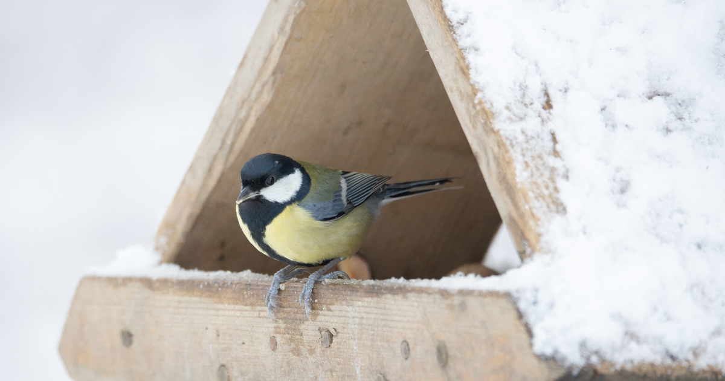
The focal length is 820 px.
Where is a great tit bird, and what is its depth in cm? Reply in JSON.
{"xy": [312, 214], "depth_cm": 39.7}
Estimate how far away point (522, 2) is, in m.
0.328
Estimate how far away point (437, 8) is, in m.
0.319
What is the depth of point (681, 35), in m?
0.326
